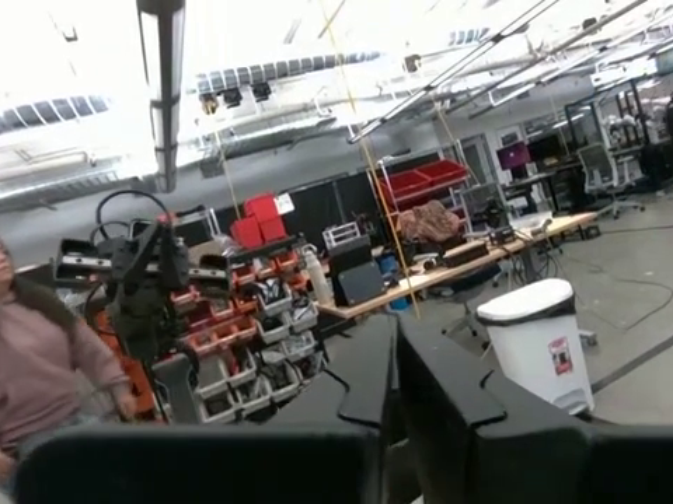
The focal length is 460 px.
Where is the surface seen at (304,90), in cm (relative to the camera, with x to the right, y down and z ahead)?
(-31.6, -163.9, 458.8)

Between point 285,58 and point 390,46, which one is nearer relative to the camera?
point 285,58

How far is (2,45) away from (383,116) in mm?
3349

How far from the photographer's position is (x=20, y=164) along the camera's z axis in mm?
3928

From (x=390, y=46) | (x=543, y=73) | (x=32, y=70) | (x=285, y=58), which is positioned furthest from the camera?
(x=543, y=73)

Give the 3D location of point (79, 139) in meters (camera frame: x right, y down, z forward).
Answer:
(-2.238, -0.983, 3.964)

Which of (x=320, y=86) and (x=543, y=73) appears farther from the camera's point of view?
(x=543, y=73)

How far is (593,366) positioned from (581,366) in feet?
1.749

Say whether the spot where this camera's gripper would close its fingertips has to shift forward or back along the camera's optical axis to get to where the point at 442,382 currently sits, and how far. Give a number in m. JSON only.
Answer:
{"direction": "back", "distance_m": 0.039}

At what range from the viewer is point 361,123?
495.5 cm

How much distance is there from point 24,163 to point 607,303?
16.063ft

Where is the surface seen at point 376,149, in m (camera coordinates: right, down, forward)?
(0.445, -1.140, 5.006)

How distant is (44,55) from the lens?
3218mm

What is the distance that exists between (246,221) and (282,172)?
2.629 meters

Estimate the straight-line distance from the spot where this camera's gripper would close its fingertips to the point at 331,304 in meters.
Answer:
2.481

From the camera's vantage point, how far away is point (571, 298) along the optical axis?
2037 mm

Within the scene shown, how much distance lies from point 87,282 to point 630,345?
2969 millimetres

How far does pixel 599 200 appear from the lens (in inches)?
210.24

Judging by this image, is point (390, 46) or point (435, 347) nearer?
point (435, 347)

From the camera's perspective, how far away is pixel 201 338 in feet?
7.334

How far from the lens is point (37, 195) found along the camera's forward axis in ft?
14.395

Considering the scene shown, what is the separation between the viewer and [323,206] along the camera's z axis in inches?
188.63

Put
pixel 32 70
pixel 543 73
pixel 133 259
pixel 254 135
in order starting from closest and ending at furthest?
pixel 133 259
pixel 32 70
pixel 254 135
pixel 543 73

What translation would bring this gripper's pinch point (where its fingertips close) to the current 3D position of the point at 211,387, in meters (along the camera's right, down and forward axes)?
(-0.615, 0.632, 2.070)

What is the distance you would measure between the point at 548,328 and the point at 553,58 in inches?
170.24

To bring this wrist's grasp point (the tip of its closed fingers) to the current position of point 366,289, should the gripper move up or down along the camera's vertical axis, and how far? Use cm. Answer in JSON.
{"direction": "down", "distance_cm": 18.2}

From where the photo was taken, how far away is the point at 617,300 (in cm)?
327.4
